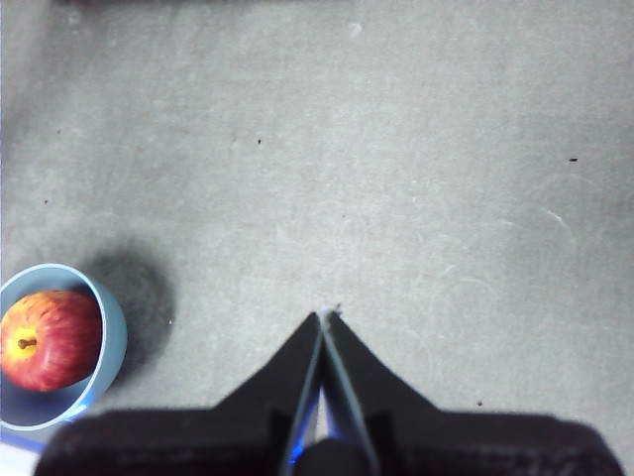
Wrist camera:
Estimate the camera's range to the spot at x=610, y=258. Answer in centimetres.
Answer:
30.8 centimetres
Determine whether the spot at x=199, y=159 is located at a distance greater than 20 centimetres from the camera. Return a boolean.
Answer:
true
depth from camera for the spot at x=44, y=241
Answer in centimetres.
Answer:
42.5 centimetres
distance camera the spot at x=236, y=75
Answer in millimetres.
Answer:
417 millimetres
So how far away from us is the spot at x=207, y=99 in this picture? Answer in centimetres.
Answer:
41.8 centimetres
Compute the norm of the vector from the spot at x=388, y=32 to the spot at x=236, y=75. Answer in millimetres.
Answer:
143 millimetres
